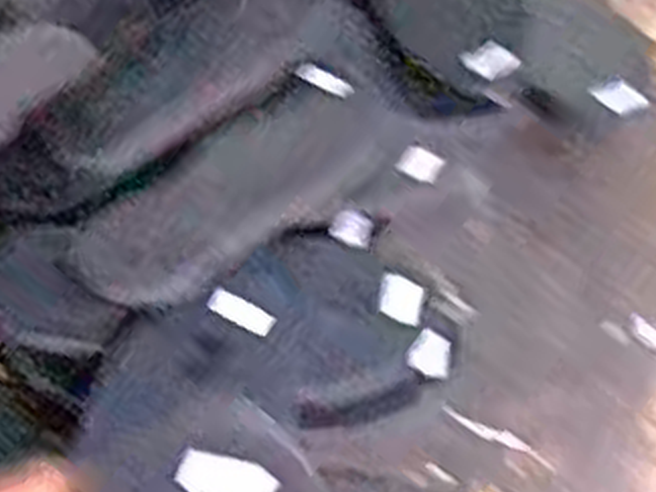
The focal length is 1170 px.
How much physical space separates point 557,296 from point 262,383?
0.197 m

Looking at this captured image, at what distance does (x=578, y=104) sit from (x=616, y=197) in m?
0.071

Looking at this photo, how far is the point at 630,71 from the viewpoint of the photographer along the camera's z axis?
0.795m

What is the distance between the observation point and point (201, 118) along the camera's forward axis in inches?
28.18

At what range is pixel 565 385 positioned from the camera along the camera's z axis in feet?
2.192

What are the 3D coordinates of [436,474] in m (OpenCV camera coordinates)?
(0.057, 0.123, 0.627)

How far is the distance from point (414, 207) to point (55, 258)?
21.8 cm

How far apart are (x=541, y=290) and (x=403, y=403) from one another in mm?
123

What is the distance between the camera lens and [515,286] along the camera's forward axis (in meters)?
0.700

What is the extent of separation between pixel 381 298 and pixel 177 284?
0.373 feet

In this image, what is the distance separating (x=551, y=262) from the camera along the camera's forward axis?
0.713 metres

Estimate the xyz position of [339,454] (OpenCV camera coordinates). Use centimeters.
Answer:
(0.5, 11.0, 61.7)

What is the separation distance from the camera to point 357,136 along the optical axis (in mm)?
725

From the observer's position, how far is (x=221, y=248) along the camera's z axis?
0.640 m

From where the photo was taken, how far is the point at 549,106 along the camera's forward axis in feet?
2.523

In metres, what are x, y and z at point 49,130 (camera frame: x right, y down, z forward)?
(-0.168, -0.069, 0.693)

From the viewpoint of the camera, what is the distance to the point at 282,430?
0.609m
